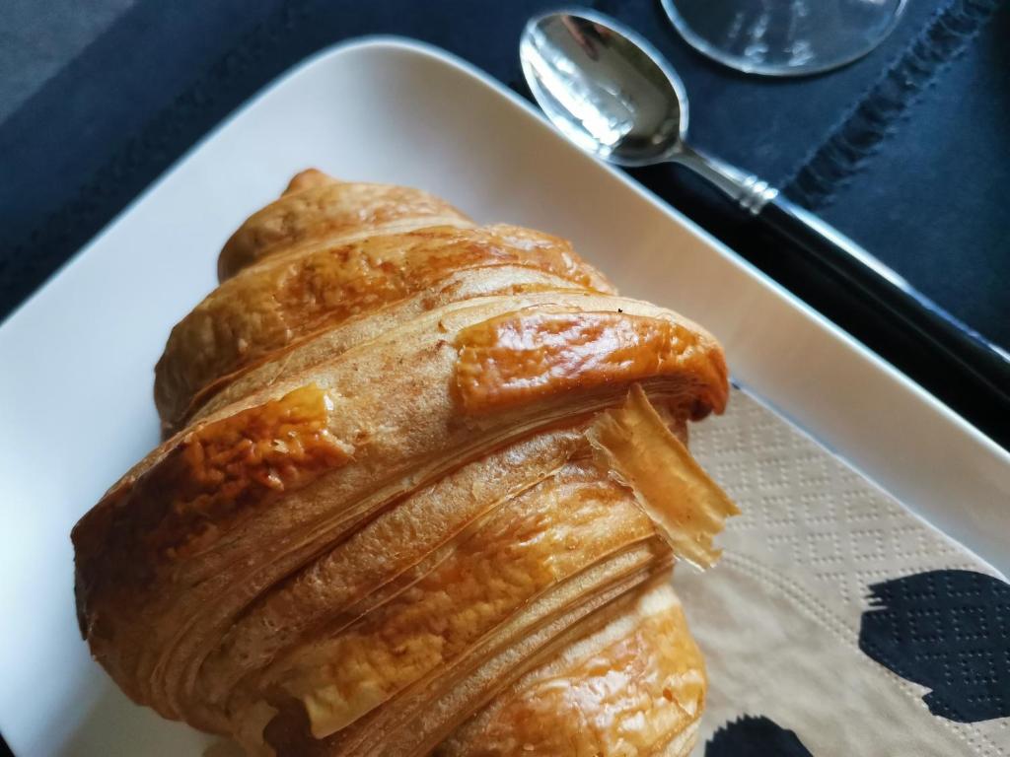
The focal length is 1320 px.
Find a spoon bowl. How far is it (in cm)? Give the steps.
Location: (604, 88)
Edges: (528, 24), (679, 151)
Size in the image = √((679 - 528)² + (151 - 24)²) = 197 px
Actual size ≈ 4.0 cm
Distance = focal length · actual size / size in the image = 1320 · 4.0 / 197 = 26.8 cm
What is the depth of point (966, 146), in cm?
26.1
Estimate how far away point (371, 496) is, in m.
0.184
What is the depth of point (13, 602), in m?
0.228
